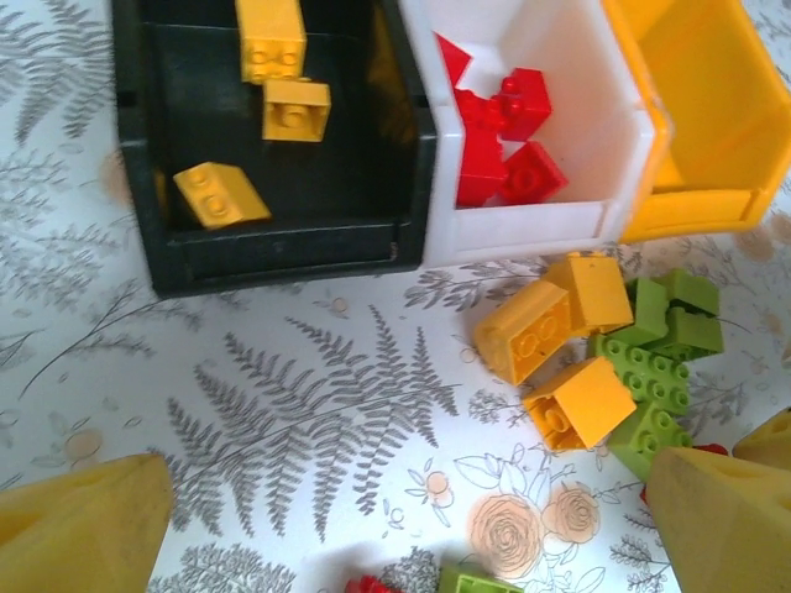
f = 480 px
1. Give the lateral move that would center the gripper on the white bin at (x=597, y=135). [centimeters]
To be in line with the white bin at (x=597, y=135), the fingertips should slide 10.7cm to the right.
2. Where does the yellow bin at (x=696, y=54) sit, left or right, with respect to the gripper?
Relative to the gripper, the yellow bin at (x=696, y=54) is on the right.
3. Along the gripper's forward direction, how far do the fingertips have left to the yellow bin at (x=696, y=54) (centimeters)?
The axial distance from the jaws to the yellow bin at (x=696, y=54) is 30.1cm.
4. Along the approach axis, how far is the black bin at (x=347, y=197) ahead of the jaws (centimeters)?
Moving straight along its axis, the tool tip reaches the level of the black bin at (x=347, y=197) after 19.3cm.
5. how much do we shift the wrist sideways to center the fingers on the red lego at (x=523, y=95)
[centimeters]
The left/right displacement of the red lego at (x=523, y=95) relative to the tool tip is 7.2cm to the right.
6. Horizontally speaking, is the black bin at (x=347, y=197) right of the tool tip?
Nope.
7. What distance along the pointing axis separates the jaws from the red lego at (x=523, y=95) (centimeters)?
Looking down the gripper's axis, the fingertips are behind the red lego at (x=523, y=95) by 24.4cm.
8. Up or down, and how much, to bring the fingers in line with the yellow bin at (x=696, y=54) in the wrist camera picture (centimeters)?
The vertical component of the yellow bin at (x=696, y=54)'s offset from the gripper axis, in the wrist image, is 7.9cm up.
